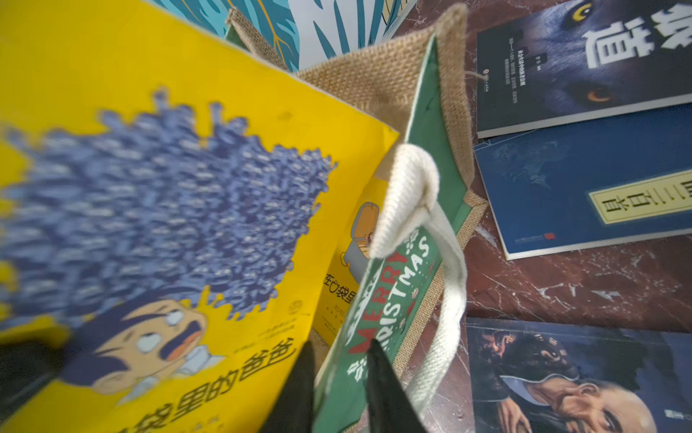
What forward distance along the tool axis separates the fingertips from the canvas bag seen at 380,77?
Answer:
2.7 inches
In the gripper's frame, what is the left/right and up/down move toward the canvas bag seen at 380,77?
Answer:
right: 0.7 inches, up: 3.5 inches
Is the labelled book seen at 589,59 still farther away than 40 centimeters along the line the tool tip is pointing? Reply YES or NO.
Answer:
NO
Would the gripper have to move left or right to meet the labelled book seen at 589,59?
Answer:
right
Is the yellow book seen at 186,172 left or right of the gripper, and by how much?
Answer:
left: 1.6 inches
